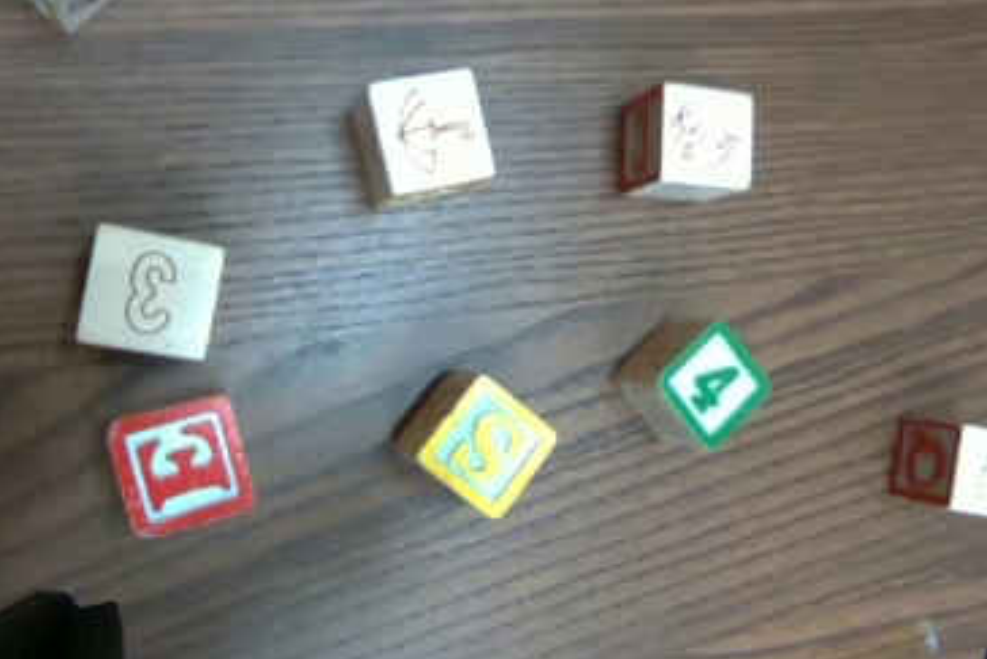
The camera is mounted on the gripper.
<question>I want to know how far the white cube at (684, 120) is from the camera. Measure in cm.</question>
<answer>26.3 cm</answer>
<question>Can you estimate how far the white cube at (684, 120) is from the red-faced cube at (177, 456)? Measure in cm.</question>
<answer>17.0 cm</answer>
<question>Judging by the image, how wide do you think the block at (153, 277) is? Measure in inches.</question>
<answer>1.2 in</answer>
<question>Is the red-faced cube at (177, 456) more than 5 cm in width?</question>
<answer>no</answer>
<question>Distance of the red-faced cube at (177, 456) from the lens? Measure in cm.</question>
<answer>21.9 cm</answer>
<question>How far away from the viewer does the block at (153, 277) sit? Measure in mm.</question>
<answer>217 mm</answer>
